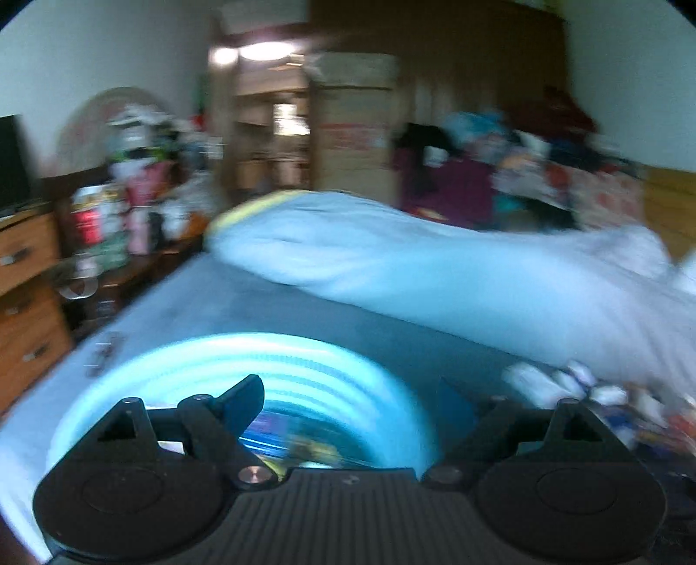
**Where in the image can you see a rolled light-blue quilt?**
(413, 265)

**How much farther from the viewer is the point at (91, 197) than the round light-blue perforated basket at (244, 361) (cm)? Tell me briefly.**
65.1 centimetres farther.

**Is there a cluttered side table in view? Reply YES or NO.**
YES

